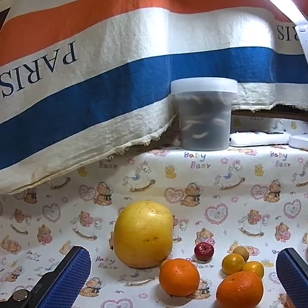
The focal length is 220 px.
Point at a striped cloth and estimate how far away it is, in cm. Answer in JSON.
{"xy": [111, 71], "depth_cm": 24.5}
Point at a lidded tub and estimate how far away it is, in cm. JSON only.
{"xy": [203, 113], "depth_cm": 30.2}
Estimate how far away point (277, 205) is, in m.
0.33
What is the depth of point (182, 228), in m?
0.33
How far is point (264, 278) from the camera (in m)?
0.25
